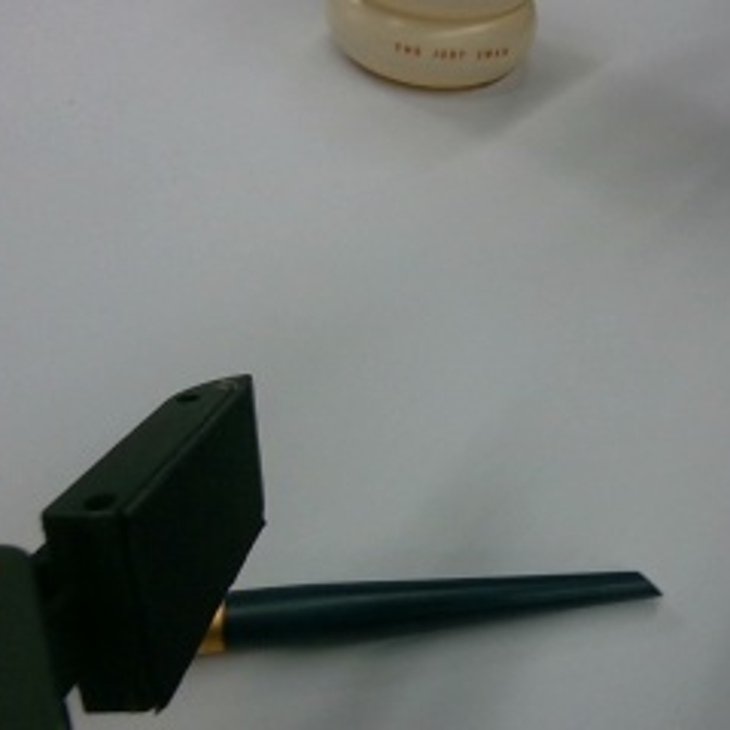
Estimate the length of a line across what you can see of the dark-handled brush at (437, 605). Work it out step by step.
True size ≈ 1.2 cm
Opposite edges: (435, 579), (439, 628)
Size in pixels = √((439 − 435)² + (628 − 579)²) = 49 px
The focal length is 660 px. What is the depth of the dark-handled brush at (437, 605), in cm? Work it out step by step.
Depth = focal length × true size ÷ size in pixels = 660 × 1.2 ÷ 49 = 16.2 cm
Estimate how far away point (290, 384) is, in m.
0.196
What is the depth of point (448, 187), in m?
0.267
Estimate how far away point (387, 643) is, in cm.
15.3
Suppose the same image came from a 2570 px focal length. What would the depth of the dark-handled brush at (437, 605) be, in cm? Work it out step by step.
Depth = focal length × true size ÷ size in pixels = 2570 × 1.2 ÷ 49 = 62.9 cm
